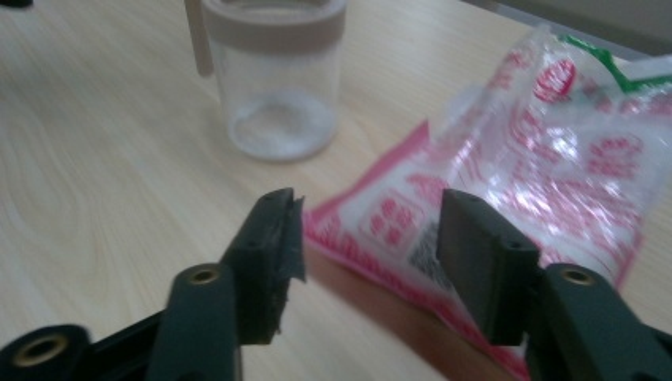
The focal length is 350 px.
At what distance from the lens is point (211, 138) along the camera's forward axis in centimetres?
24.7

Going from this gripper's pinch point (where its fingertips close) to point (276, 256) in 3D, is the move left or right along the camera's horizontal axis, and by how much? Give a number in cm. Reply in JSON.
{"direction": "left", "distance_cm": 2.2}

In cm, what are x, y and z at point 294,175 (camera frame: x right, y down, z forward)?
(-2.7, -1.0, 22.8)

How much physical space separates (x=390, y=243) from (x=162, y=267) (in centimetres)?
11.7

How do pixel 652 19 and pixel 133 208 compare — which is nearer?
pixel 133 208

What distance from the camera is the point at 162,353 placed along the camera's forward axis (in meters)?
0.050

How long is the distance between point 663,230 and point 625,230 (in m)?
0.118

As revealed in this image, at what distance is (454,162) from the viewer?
0.159 meters

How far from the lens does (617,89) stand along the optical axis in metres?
0.194

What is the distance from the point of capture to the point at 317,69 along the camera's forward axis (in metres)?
0.193

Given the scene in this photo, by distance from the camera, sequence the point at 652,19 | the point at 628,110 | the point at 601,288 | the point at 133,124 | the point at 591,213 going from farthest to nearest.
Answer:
the point at 652,19 → the point at 133,124 → the point at 628,110 → the point at 591,213 → the point at 601,288

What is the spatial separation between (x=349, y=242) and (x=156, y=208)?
0.117 m

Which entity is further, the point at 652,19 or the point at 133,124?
the point at 652,19

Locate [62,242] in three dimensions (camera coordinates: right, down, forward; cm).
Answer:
(-14.5, 2.8, 18.2)

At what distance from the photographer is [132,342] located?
61mm

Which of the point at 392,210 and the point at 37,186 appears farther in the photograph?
the point at 37,186

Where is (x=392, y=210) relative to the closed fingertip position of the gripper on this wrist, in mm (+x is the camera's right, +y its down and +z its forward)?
(17, 3, 46)

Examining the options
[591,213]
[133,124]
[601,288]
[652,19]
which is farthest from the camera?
[652,19]

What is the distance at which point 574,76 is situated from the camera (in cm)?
19.8

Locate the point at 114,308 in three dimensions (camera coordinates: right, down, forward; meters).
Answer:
(-0.104, 0.056, 0.161)

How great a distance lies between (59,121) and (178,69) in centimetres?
10.2

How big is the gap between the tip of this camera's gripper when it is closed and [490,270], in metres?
0.047

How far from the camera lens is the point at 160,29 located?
358 mm

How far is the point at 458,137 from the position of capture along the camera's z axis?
172 mm

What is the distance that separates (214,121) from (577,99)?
0.784ft

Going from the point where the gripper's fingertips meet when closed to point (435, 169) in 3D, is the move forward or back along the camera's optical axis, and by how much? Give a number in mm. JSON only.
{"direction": "forward", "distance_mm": 49}

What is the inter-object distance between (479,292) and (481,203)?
0.077 ft
